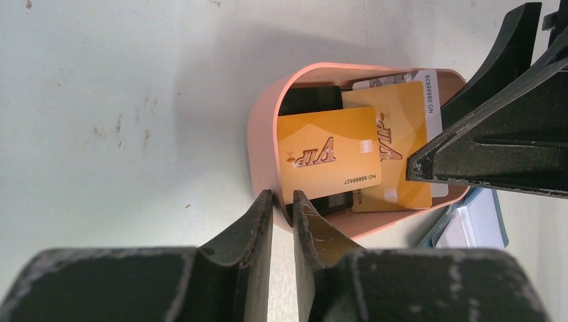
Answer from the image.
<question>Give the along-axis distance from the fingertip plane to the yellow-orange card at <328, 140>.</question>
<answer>0.05 metres.</answer>
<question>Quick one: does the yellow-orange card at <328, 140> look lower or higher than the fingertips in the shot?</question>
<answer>Higher.</answer>
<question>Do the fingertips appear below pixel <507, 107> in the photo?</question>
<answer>Yes.</answer>
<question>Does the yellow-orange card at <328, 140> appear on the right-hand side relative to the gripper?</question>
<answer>Yes.</answer>
